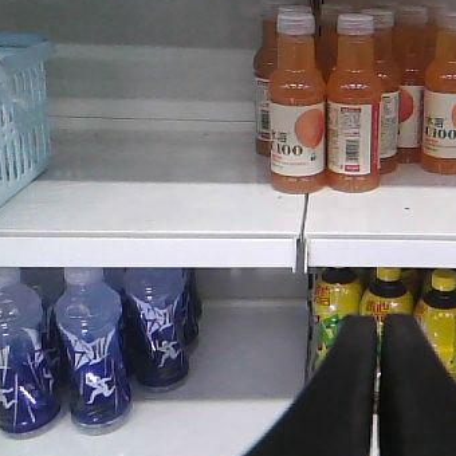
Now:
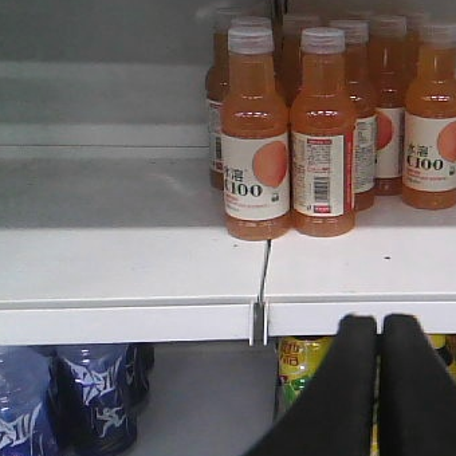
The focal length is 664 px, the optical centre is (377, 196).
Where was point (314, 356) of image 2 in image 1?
[343, 298]
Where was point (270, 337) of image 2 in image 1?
[310, 267]
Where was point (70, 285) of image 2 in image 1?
[147, 221]
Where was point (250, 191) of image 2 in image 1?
[292, 150]
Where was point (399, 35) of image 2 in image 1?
[420, 22]
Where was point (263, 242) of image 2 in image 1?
[302, 195]
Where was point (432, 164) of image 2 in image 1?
[447, 134]
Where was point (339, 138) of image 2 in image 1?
[368, 107]
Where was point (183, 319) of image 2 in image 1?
[238, 250]
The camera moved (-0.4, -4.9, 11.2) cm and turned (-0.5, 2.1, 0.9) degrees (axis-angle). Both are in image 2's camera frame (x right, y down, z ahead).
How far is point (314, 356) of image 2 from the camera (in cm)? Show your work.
Same point in image 1: (343, 298)
Lens distortion: small
With the camera's turn undone = (343, 298) rotated by (0.5, -2.1, -0.9) degrees = (320, 293)
Shift in y = 293 - 356 = -63 px
Pixels from centre = 293 - 196 = 97 px
Depth = (focal length × move down - pixels from centre × move ahead) / shift = (664 × (-4.9) - 97 × 11.2) / (-63) = (-3253.6 - 1086.4) / (-63) = -4340 / (-63) = 68.9 cm
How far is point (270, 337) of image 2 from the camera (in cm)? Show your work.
Same point in image 1: (310, 267)
Lens distortion: small
With the camera's turn undone = (310, 267) rotated by (0.5, -2.1, -0.9) degrees = (286, 263)
Shift in y = 263 - 337 = -74 px
Pixels from centre = 263 - 196 = 67 px
Depth = (focal length × move down - pixels from centre × move ahead) / shift = (664 × (-4.9) - 67 × 11.2) / (-74) = (-3253.6 - 750.4) / (-74) = -4004 / (-74) = 54.1 cm
